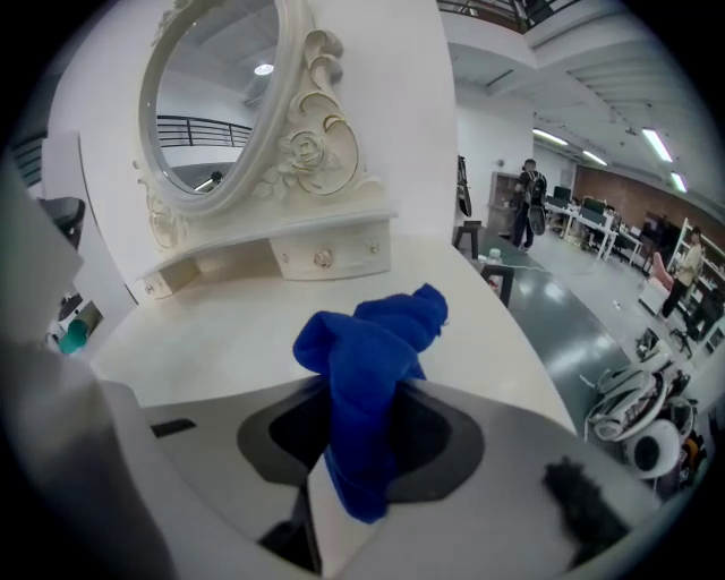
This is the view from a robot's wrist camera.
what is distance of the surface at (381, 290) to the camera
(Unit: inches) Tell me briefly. Around 8.5 inches.
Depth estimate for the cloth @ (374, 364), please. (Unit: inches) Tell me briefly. Close to 3.3 inches.
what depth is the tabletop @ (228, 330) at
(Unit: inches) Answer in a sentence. I'd say 7.4 inches.
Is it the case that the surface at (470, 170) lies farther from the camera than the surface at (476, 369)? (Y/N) Y.
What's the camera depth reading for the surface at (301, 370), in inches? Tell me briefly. Depth: 5.4 inches.
